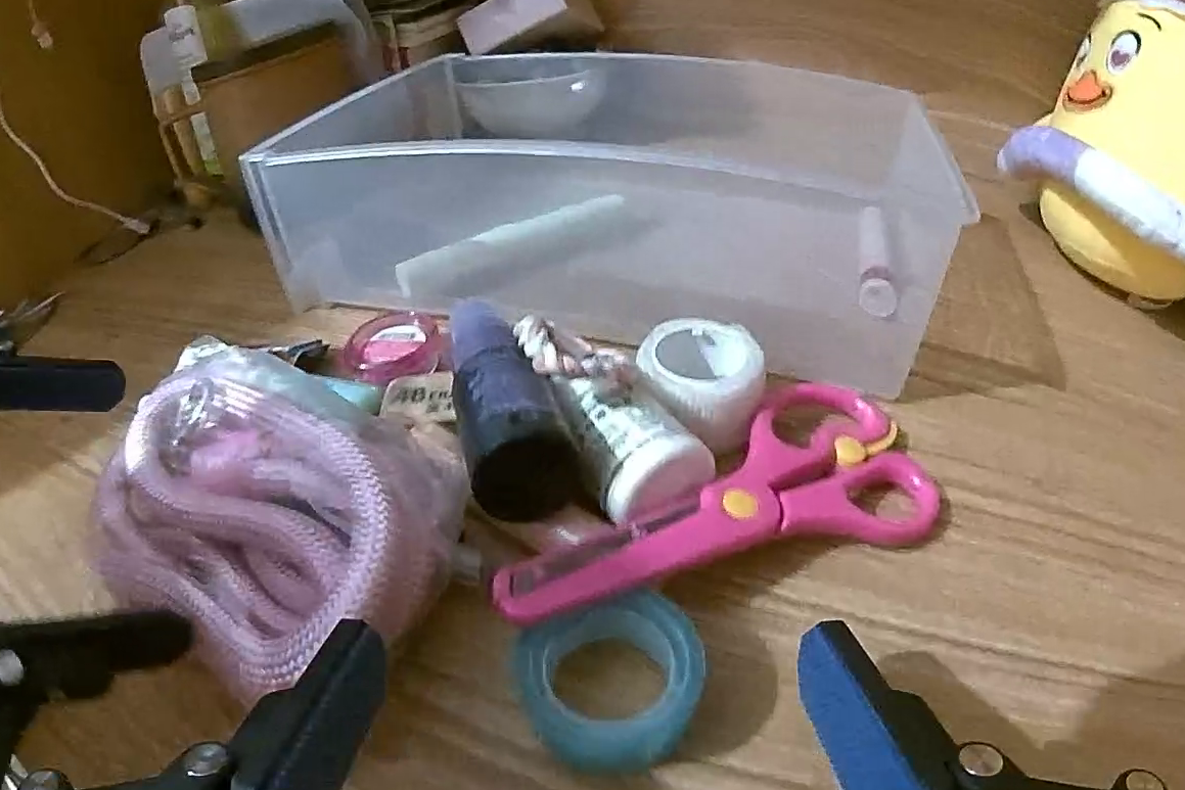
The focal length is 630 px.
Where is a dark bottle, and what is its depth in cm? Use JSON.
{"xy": [503, 425], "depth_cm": 13.7}
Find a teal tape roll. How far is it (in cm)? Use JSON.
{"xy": [605, 680], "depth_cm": 13.9}
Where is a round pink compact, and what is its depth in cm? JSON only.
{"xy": [395, 339], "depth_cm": 21.8}
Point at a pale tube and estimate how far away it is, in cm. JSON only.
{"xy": [519, 250], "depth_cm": 20.4}
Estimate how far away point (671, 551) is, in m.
0.137
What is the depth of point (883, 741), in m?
0.076
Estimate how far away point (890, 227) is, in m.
0.152
